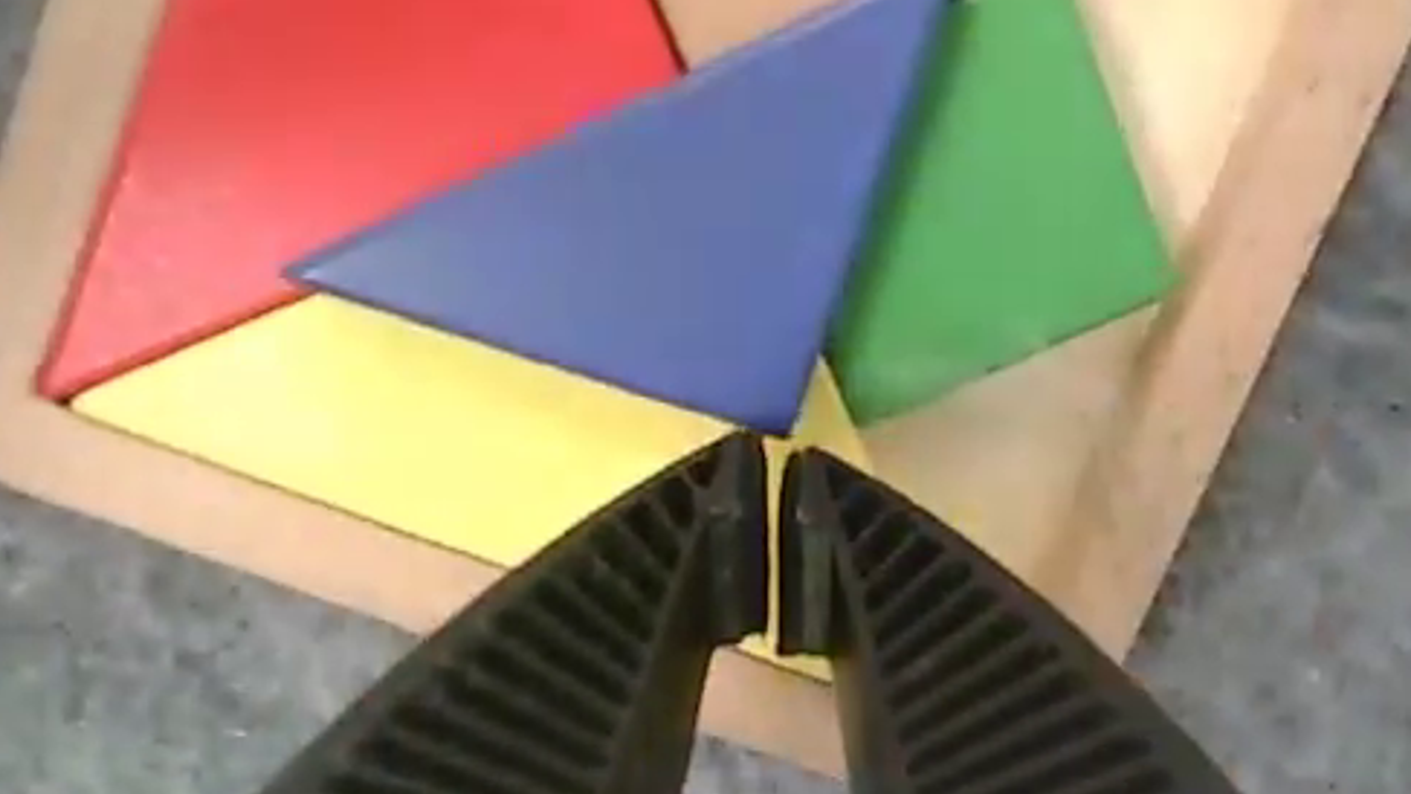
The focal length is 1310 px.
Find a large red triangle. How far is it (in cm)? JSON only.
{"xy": [352, 13], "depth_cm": 13.0}
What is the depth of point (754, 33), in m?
0.132
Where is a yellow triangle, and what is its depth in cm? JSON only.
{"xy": [409, 433], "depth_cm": 13.7}
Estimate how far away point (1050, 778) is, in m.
0.086
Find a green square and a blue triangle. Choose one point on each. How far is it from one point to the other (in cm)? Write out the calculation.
Green square: at (1001, 198), depth: about 13.2 cm
Blue triangle: at (673, 215), depth: about 12.8 cm
Difference in the image plane: about 3.2 cm
Depth difference = 13.2 - 12.8 = 0.4 cm
Total distance = sqrt(difference in the image plane^2 + depth difference^2) = sqrt(3.2^2 + 0.4^2) = 3.2 cm
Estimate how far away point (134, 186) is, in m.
0.131
